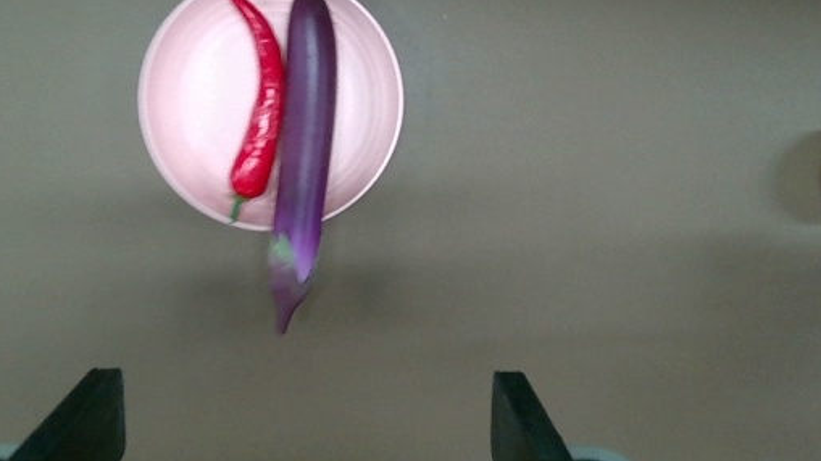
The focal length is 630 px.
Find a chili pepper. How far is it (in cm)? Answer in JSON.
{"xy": [254, 165], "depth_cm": 46.8}
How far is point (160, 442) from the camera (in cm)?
49.5
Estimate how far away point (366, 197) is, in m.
0.505
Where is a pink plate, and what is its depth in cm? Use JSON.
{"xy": [200, 71], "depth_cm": 48.5}
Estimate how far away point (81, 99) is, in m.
0.485
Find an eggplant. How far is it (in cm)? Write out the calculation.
Location: (310, 79)
Opposite edges: (281, 159), (329, 164)
Apparent size = √((329 − 281)² + (164 − 159)²) = 48 px
Actual size ≈ 3.5 cm
Depth = focal length × actual size / apparent size = 630 × 3.5 / 48 = 45.9 cm
